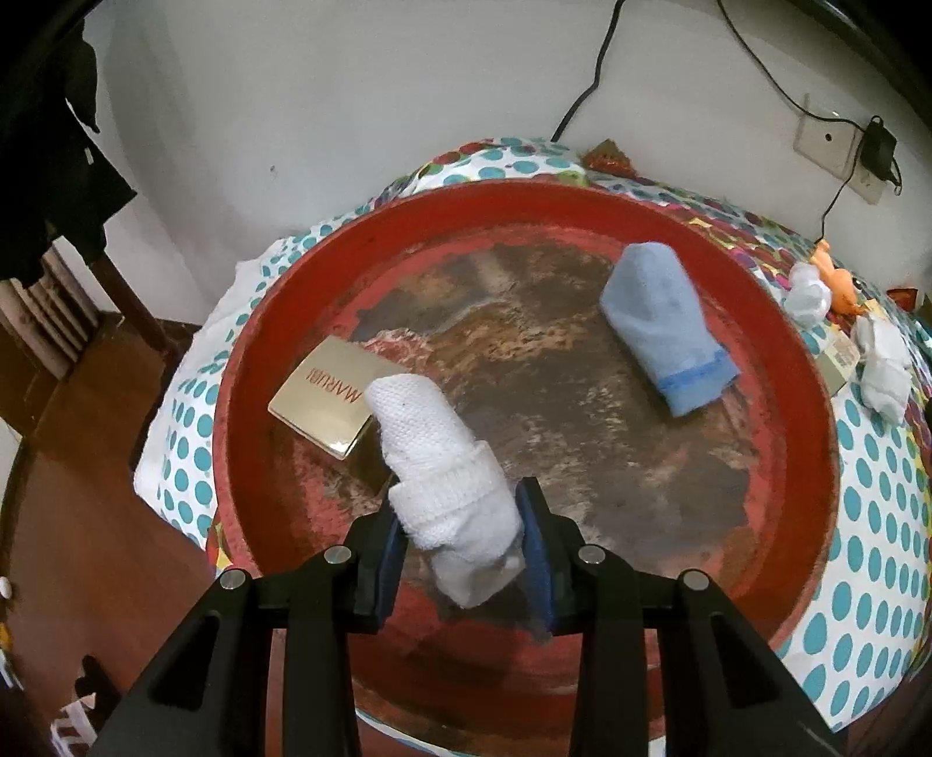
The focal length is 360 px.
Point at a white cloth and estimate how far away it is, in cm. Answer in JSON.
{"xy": [451, 498], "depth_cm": 9.3}
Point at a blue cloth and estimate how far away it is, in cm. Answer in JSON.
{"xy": [648, 300], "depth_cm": 16.6}
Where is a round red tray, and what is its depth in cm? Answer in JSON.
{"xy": [477, 285], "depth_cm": 22.4}
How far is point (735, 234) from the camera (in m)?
0.268
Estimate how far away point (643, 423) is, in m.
0.164
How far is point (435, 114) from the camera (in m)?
0.342
